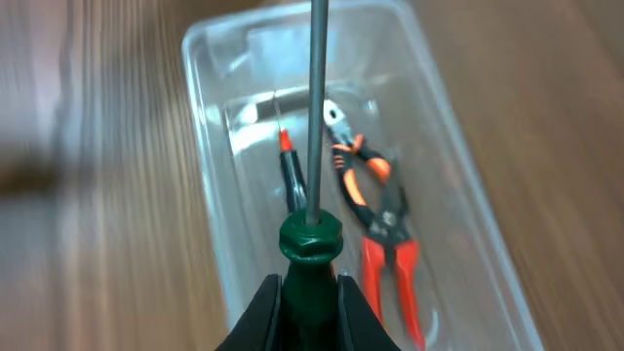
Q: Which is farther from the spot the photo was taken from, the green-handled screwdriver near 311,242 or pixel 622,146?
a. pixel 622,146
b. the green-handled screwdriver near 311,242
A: a
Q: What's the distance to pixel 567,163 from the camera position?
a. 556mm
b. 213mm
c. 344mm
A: c
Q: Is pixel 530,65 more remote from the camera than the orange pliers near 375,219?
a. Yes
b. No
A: a
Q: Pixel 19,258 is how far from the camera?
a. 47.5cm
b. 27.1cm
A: b
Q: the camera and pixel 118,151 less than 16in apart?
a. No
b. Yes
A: b
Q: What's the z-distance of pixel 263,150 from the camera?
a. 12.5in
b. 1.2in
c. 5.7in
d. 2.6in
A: a
